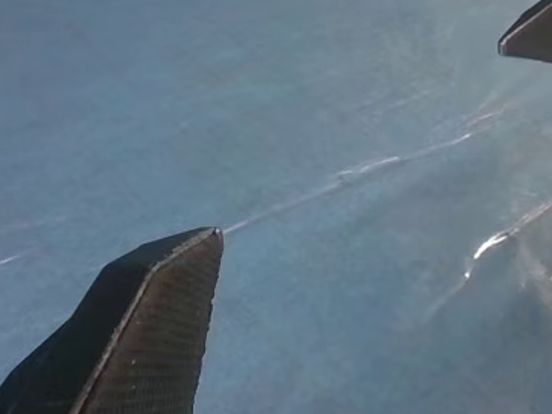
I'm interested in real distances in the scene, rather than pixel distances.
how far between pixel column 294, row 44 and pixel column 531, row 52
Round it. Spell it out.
Seventeen centimetres.
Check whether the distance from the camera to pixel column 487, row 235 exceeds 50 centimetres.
No.
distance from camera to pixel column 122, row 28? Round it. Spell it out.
Thirty-four centimetres.
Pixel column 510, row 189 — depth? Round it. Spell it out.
Twenty-seven centimetres.
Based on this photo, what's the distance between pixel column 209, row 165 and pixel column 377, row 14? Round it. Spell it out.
Twenty centimetres.
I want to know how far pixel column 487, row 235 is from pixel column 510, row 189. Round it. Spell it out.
Four centimetres.
